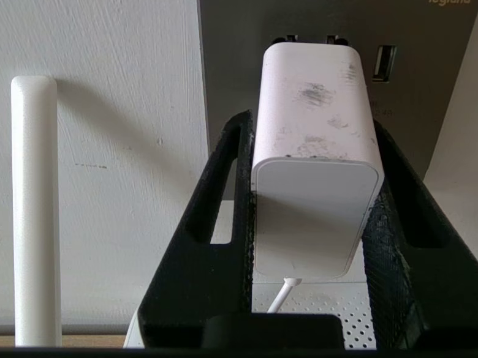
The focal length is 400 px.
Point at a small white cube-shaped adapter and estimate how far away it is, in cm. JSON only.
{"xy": [318, 175], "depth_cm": 9.2}
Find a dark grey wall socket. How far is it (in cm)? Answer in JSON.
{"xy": [399, 14], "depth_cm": 12.3}
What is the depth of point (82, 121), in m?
0.152
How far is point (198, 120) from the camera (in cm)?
15.2
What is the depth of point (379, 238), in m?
0.092
